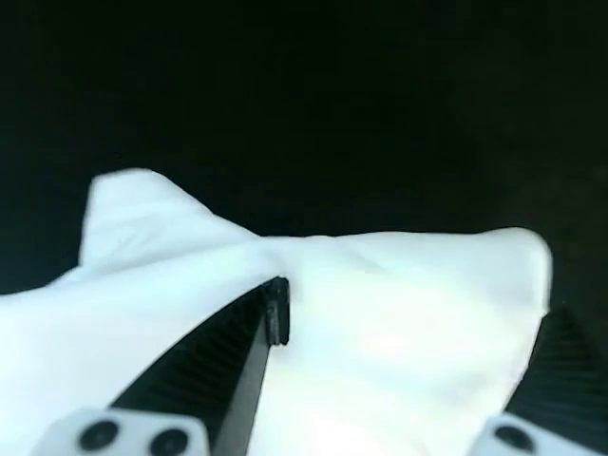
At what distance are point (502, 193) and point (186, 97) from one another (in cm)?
12.1

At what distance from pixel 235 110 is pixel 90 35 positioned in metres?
0.058

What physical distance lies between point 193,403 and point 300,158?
3.84 inches

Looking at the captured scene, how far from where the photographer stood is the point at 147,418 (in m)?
0.077

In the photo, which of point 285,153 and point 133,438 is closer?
point 133,438

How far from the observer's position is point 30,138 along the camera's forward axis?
0.529ft

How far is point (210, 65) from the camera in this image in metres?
0.154

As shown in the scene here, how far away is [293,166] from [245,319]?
0.221 ft

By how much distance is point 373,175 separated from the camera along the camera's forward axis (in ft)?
0.520

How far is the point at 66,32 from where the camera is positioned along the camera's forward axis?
0.154 meters

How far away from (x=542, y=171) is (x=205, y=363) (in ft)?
0.435

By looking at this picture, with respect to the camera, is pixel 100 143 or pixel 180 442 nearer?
pixel 180 442

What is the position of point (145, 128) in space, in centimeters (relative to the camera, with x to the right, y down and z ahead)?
(-6.3, -3.7, 15.9)

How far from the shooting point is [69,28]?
0.506 ft

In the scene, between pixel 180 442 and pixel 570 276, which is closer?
pixel 180 442

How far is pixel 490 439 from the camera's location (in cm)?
7.3

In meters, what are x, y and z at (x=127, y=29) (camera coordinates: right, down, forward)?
(-0.067, -0.071, 0.153)

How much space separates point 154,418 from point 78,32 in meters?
0.141

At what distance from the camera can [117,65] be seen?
0.510ft

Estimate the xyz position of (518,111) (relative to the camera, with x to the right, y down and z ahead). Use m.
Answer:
(0.072, -0.041, 0.152)

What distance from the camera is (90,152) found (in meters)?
0.162
